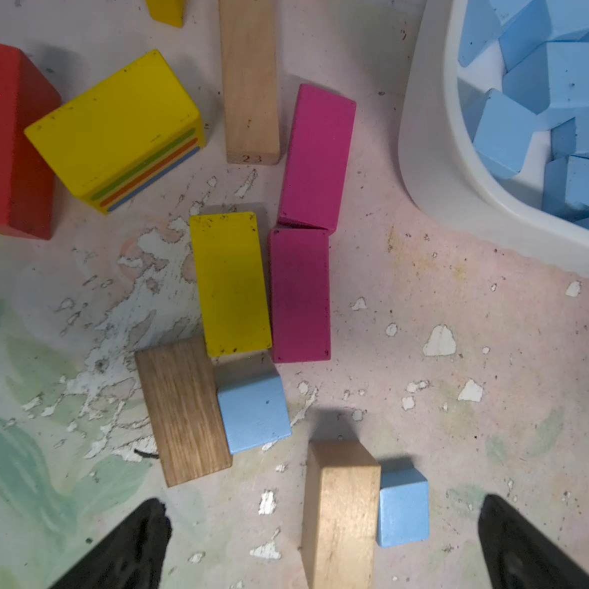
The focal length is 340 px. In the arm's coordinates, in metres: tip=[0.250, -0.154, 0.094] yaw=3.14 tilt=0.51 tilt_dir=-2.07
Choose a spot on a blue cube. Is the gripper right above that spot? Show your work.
Blue cube: pixel (402, 506)
Going straight down, the gripper lands at: (284, 418)
Offset right in the image: about 0.063 m
Offset up in the image: about -0.050 m
Image right, in the arm's axes = (cos(yaw), sin(yaw)) = (cos(3.14), sin(3.14)) = (-1.000, 0.002)
Image up, in the arm's axes = (-sin(yaw), cos(yaw)) = (-0.002, -1.000)
Move = offset right * image right + offset up * image up = 0.063 * (-1.000, 0.002) + (-0.050) * (-0.002, -1.000) = (-0.063, 0.050) m
New position = tip + move = (0.250, -0.154) + (-0.063, 0.050) = (0.187, -0.104) m
Distance to move = sqrt((-0.063)^2 + 0.050^2) = 0.080 m
Lined up (within 0.02 m)? 0.080 >= 0.02, so no
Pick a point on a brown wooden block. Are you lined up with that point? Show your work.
Brown wooden block: pixel (181, 408)
Going straight down, the gripper lands at: (284, 418)
Offset right in the image: about -0.046 m
Offset up in the image: about 0.008 m
Image right, in the arm's axes = (cos(yaw), sin(yaw)) = (cos(3.14), sin(3.14)) = (-1.000, 0.002)
Image up, in the arm's axes = (-sin(yaw), cos(yaw)) = (-0.002, -1.000)
Move = offset right * image right + offset up * image up = -0.046 * (-1.000, 0.002) + 0.008 * (-0.002, -1.000) = (0.046, -0.008) m
New position = tip + move = (0.250, -0.154) + (0.046, -0.008) = (0.296, -0.162) m
Distance to move = sqrt(0.046^2 + (-0.008)^2) = 0.047 m
Lined up (within 0.02 m)? 0.047 >= 0.02, so no
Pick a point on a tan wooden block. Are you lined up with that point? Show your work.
Tan wooden block: pixel (340, 513)
Going straight down, the gripper lands at: (284, 418)
Offset right in the image: about 0.024 m
Offset up in the image: about -0.039 m
Image right, in the arm's axes = (cos(yaw), sin(yaw)) = (cos(3.14), sin(3.14)) = (-1.000, 0.002)
Image up, in the arm's axes = (-sin(yaw), cos(yaw)) = (-0.002, -1.000)
Move = offset right * image right + offset up * image up = 0.024 * (-1.000, 0.002) + (-0.039) * (-0.002, -1.000) = (-0.024, 0.039) m
New position = tip + move = (0.250, -0.154) + (-0.024, 0.039) = (0.226, -0.115) m
Distance to move = sqrt((-0.024)^2 + 0.039^2) = 0.046 m
Lined up (within 0.02 m)? 0.046 >= 0.02, so no
